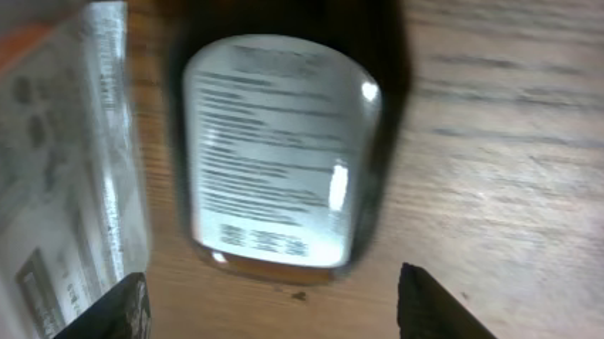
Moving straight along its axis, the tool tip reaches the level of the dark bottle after 7 millimeters.
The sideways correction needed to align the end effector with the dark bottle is 6 millimeters to the right.
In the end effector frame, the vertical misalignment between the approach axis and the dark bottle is 46 millimeters up.
